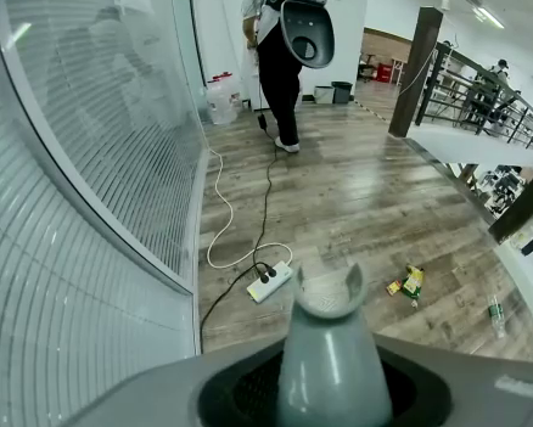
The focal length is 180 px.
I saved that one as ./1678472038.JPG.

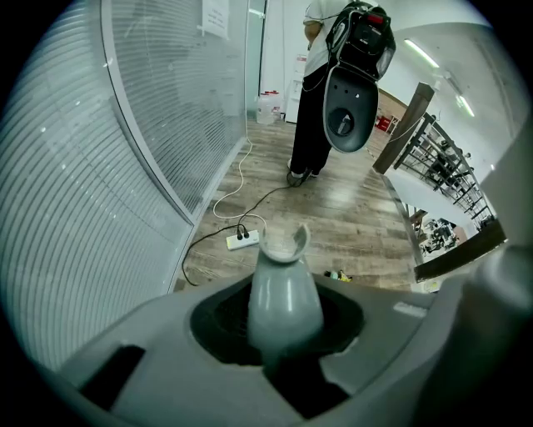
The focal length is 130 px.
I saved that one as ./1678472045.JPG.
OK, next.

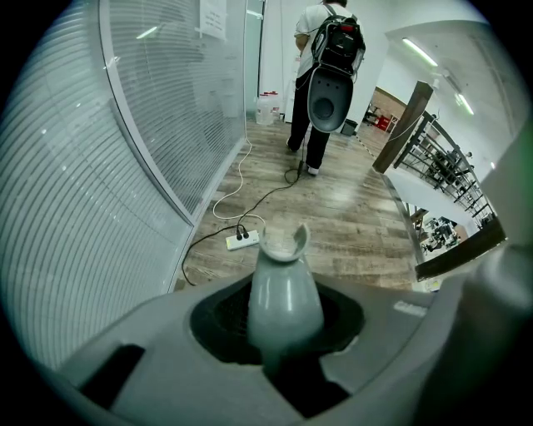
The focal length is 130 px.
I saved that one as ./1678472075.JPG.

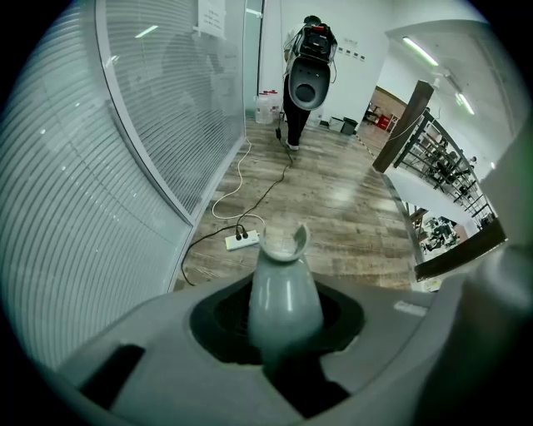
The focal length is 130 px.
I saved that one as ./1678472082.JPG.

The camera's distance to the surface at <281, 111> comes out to 2.056 m.
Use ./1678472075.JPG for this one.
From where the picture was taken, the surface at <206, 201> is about 0.895 m away.
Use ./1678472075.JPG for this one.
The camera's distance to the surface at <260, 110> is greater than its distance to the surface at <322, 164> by 0.407 m.
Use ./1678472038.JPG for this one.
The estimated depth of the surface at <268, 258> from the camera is 0.861 m.
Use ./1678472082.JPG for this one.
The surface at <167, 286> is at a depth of 0.529 m.
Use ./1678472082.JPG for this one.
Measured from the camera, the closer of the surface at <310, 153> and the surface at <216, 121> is the surface at <216, 121>.
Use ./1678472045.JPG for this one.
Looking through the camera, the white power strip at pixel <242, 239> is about 0.746 m away.
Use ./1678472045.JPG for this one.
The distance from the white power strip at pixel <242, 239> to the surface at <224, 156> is 0.805 m.
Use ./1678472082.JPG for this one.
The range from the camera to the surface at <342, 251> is 0.768 m.
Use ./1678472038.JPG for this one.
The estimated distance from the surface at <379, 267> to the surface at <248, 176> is 1.032 m.
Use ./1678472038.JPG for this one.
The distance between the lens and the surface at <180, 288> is 0.705 m.
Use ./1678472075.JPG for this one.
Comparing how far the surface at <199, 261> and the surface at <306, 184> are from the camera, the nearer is the surface at <199, 261>.
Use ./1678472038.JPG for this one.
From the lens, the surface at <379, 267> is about 0.715 m away.
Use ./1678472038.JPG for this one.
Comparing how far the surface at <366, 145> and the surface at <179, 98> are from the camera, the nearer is the surface at <179, 98>.
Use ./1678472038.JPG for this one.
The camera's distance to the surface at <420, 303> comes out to 0.550 m.
